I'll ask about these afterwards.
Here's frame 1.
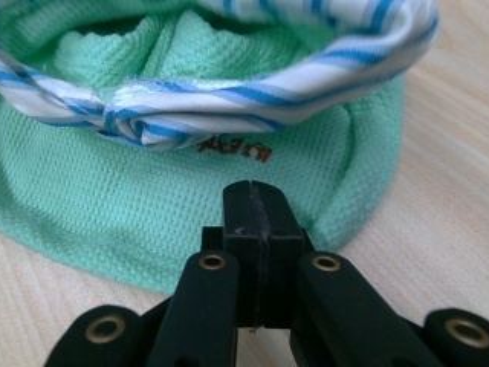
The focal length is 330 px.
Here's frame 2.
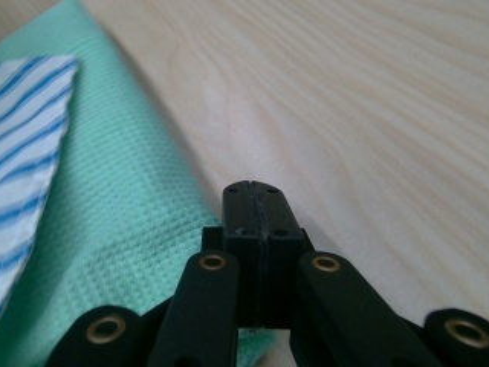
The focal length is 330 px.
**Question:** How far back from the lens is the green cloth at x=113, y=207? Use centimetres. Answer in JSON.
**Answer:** {"value_cm": 9.2}

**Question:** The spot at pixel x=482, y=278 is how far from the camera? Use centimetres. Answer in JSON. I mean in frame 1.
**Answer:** {"value_cm": 10.6}

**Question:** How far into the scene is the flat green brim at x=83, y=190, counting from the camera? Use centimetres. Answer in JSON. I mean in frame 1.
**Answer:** {"value_cm": 10.6}

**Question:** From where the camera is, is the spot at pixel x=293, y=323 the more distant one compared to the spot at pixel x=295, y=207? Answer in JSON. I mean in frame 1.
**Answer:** {"value": false}

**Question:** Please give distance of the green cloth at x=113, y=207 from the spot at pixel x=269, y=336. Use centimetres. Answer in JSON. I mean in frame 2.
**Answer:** {"value_cm": 5.6}

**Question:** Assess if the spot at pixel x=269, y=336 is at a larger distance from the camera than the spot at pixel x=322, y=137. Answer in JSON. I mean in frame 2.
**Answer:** {"value": false}

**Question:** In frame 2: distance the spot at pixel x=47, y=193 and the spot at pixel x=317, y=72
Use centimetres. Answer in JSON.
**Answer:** {"value_cm": 12.2}

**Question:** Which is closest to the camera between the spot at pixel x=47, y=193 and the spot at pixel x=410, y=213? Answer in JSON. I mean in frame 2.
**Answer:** {"value": "spot at pixel x=47, y=193"}

